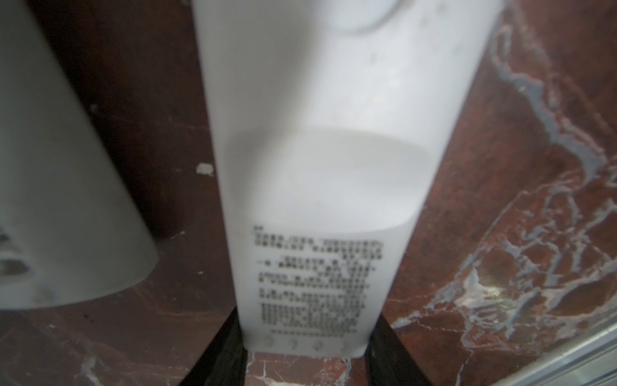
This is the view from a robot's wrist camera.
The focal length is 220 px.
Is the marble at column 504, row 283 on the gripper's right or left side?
Right
